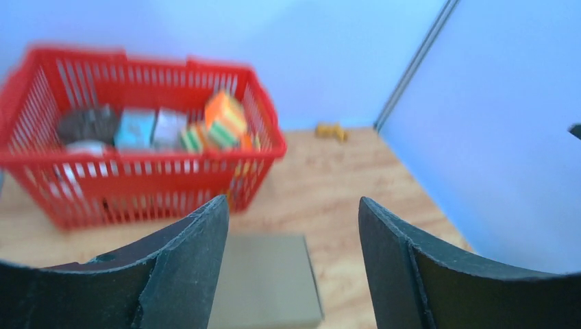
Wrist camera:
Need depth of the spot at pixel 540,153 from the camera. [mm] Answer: 754 mm
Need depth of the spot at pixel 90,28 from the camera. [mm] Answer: 609 mm
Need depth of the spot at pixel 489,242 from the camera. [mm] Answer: 883 mm
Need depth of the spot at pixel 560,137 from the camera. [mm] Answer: 702 mm
